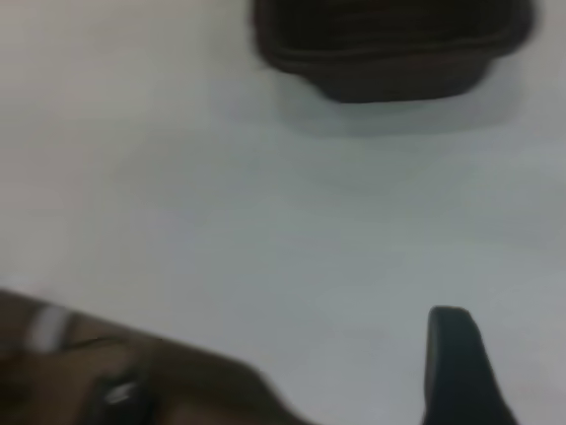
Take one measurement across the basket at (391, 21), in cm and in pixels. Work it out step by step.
Actual size ≈ 18.6 cm
Edge pixels: (254, 26), (533, 26)
Size in the image = 533 - 254 = 279 px
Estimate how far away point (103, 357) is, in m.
0.45
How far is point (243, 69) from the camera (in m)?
0.54
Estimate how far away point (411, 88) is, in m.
0.47
